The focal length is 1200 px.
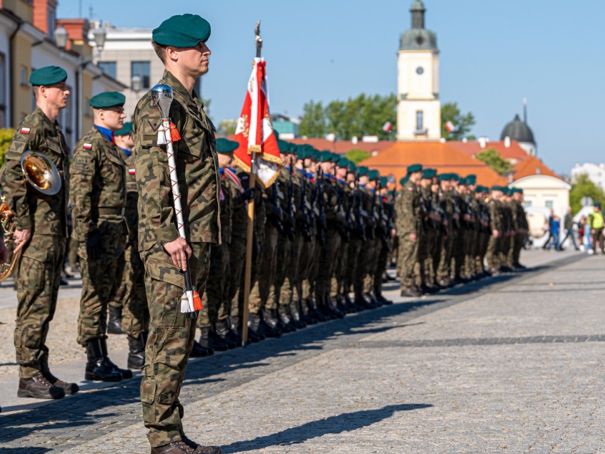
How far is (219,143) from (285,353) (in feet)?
7.22

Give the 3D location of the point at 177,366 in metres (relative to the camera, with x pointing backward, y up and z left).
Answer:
(-5.83, -0.67, 0.61)

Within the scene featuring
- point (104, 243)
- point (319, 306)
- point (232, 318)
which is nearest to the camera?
point (104, 243)

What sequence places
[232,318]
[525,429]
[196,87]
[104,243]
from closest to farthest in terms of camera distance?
[525,429]
[104,243]
[232,318]
[196,87]

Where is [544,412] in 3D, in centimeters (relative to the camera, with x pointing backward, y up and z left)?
(-716, -110, -144)

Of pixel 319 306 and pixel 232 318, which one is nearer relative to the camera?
pixel 232 318

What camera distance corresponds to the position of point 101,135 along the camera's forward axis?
9.02 meters

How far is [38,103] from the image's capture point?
27.4 ft

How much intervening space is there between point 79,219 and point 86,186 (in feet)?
0.81

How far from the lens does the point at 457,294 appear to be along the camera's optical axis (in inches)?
779

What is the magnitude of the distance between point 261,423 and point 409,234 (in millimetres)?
12556

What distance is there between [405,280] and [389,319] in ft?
16.0

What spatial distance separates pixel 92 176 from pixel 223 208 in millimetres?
2012

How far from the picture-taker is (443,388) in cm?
825

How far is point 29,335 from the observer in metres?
7.96

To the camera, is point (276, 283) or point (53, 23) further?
point (53, 23)

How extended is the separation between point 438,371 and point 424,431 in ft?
8.66

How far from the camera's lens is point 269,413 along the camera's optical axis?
24.0 ft

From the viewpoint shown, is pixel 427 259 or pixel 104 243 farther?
pixel 427 259

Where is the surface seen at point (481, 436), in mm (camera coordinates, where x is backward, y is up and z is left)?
(-6453, -1118, -959)

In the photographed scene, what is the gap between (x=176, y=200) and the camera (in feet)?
18.9

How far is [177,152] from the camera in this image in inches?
230

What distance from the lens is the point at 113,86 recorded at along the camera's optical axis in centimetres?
5490
